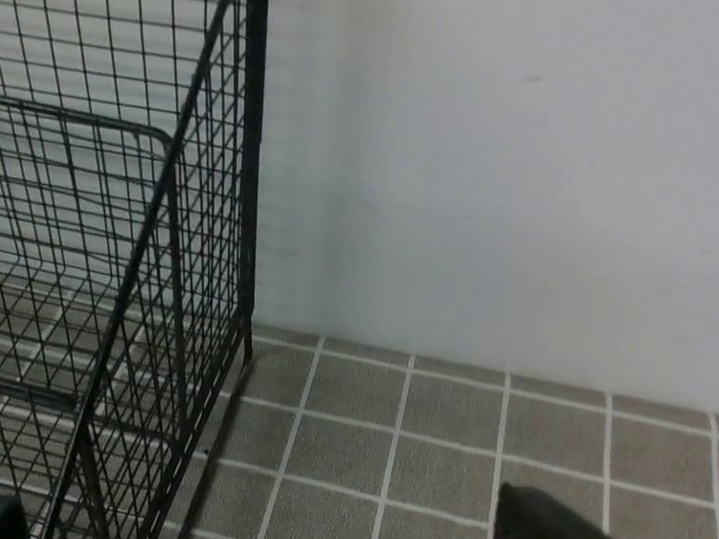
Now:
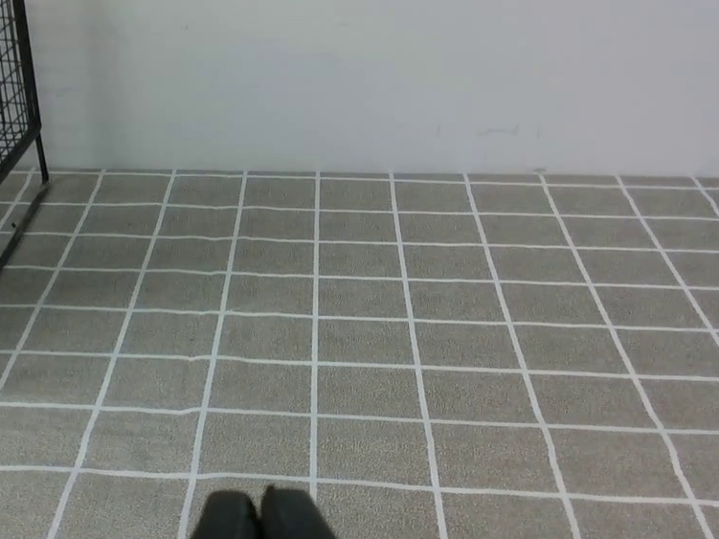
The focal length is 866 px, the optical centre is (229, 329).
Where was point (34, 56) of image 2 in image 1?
[260, 216]
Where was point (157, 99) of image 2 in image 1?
[407, 281]
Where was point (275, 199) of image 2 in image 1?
[547, 447]
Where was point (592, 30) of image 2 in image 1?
out of view
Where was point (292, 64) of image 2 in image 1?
[610, 280]
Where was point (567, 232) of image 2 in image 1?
out of view
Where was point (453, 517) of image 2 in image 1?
out of view
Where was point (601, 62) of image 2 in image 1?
out of view
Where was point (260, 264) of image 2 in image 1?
out of view
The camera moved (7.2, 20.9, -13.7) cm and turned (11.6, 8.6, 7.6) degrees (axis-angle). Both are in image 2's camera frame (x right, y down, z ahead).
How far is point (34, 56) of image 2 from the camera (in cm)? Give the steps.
Match in image 1: (260, 216)
Lens distortion: small
With the camera's turn undone = (260, 216) rotated by (-11.6, -8.6, -7.6) degrees = (126, 397)
Disparity in y = 397 − 56 = 341 px
Pixels from centre = 397 − 329 = 68 px
Depth = (focal length × move down − pixels from centre × move ahead) ÷ disparity = (866 × 20.9 − 68 × (-13.7)) ÷ 341 = (18099.4 − (-931.6)) ÷ 341 = 19031 ÷ 341 = 55.8 cm
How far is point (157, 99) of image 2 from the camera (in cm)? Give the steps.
Match in image 1: (407, 281)
Lens distortion: small
With the camera's turn undone = (407, 281) rotated by (-11.6, -8.6, -7.6) degrees = (279, 442)
Disparity in y = 442 − 99 = 343 px
Pixels from centre = 442 − 329 = 113 px
Depth = (focal length × move down − pixels from centre × move ahead) ÷ disparity = (866 × 20.9 − 113 × (-13.7)) ÷ 343 = (18099.4 − (-1548.1)) ÷ 343 = 19647.5 ÷ 343 = 57.3 cm
